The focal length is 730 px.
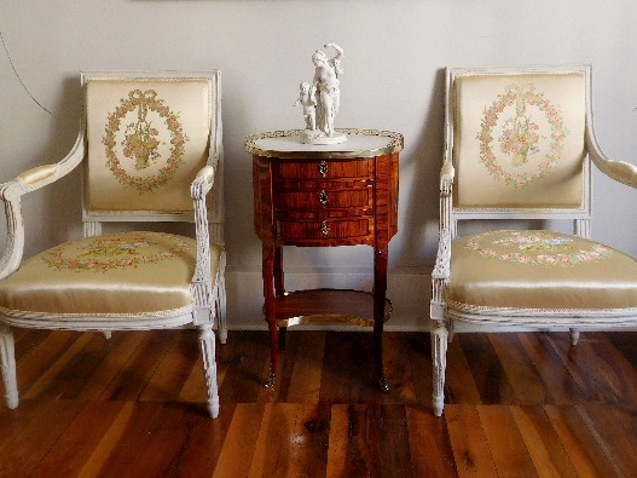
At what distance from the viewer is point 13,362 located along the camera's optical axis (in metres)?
2.19

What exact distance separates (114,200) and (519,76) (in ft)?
4.72

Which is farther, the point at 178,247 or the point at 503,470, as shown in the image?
the point at 178,247

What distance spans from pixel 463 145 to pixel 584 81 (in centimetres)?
45

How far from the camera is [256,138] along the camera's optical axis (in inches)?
93.1

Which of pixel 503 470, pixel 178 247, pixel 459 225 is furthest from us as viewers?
pixel 459 225

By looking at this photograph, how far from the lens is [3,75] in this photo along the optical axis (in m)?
2.67

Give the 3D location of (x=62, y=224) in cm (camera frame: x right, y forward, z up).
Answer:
(-98, 279, 6)

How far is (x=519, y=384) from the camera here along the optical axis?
92.1 inches

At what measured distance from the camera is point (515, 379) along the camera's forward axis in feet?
7.78

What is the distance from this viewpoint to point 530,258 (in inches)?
81.0

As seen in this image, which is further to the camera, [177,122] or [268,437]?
[177,122]

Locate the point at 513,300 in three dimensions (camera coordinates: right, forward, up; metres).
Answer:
(0.53, 1.97, -0.17)

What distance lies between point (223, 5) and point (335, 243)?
99 centimetres

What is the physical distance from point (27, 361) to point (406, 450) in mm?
1400

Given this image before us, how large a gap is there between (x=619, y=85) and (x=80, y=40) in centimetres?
191

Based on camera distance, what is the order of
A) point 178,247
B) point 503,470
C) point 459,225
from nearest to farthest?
point 503,470, point 178,247, point 459,225

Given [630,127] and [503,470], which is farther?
[630,127]

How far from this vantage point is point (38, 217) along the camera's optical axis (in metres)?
2.79

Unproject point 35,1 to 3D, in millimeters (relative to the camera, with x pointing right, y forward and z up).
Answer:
(-1004, 2594, 841)

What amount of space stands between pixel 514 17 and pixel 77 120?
1.60 meters

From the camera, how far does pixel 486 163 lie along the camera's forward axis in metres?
2.44

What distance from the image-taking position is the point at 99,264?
2.10 m
